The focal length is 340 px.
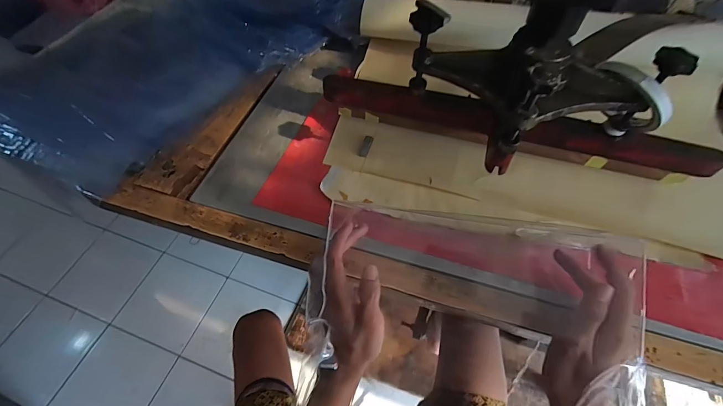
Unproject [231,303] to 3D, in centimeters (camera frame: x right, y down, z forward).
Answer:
(-47.6, 36.9, 125.4)

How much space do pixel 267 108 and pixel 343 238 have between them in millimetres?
299

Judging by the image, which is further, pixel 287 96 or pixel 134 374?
pixel 134 374

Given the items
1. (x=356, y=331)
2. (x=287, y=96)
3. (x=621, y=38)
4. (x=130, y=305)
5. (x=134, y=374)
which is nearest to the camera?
(x=356, y=331)

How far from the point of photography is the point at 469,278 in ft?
1.245

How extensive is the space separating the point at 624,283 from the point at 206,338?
4.069 ft

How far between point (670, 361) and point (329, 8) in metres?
0.642

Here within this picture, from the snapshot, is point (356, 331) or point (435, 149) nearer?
point (356, 331)

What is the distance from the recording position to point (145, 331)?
3.951 feet

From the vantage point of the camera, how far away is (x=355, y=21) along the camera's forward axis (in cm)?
57.9

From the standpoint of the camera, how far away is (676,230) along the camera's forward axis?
423 mm

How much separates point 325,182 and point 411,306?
0.811 metres

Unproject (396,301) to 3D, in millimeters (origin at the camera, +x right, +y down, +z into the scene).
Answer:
(119, 334, 1160)

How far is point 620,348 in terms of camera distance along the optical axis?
284 millimetres

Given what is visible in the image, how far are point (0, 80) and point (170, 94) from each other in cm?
24.0

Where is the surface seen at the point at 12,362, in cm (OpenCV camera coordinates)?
(-114.1, 52.0, 111.6)

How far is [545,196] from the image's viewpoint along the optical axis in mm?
446

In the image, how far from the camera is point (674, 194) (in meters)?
0.439

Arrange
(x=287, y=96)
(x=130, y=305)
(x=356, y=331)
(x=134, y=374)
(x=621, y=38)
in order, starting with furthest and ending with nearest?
(x=130, y=305), (x=134, y=374), (x=287, y=96), (x=621, y=38), (x=356, y=331)

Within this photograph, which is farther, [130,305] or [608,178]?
[130,305]

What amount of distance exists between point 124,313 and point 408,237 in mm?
1276

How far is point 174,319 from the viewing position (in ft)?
4.012

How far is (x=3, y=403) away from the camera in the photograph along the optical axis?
1007 mm
